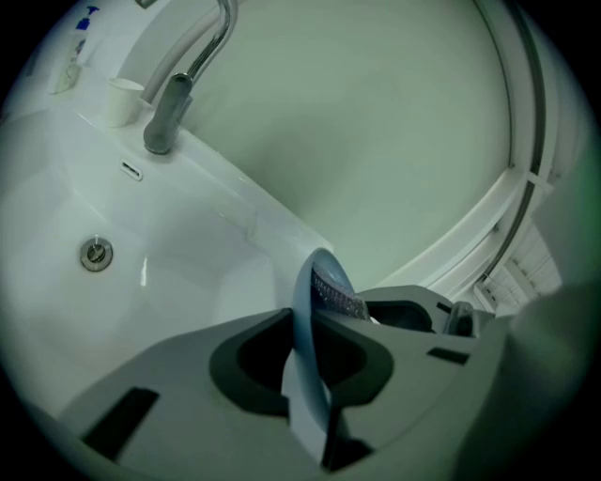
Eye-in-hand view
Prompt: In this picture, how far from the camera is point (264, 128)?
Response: The camera is separated from point (264, 128) by 12.8 inches.

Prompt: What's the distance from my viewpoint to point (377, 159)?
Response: The camera is separated from point (377, 159) by 16.3 inches.

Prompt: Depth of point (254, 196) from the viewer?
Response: From the viewpoint of this photo, point (254, 196) is 12.0 inches away.

